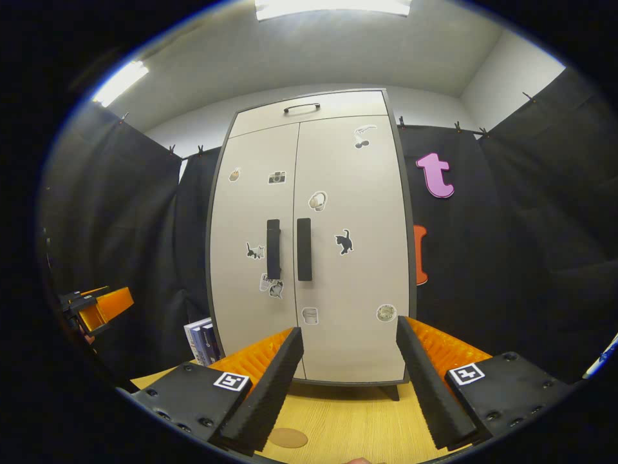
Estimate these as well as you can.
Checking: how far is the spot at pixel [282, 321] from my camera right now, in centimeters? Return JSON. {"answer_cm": 42.8}
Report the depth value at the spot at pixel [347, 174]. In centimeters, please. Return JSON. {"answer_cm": 45.1}
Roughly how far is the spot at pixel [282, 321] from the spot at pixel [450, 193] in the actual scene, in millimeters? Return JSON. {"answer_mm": 994}
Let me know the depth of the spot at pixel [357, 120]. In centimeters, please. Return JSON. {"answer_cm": 48.1}
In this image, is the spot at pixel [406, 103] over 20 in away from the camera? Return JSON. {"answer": true}
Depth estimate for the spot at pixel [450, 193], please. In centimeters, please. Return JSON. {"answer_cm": 84.6}
